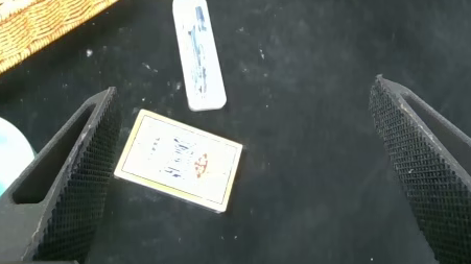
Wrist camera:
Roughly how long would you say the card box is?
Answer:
3.8 inches end to end.
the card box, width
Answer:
roughly 2.4 inches
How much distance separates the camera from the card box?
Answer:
Estimated at 11.3 inches.
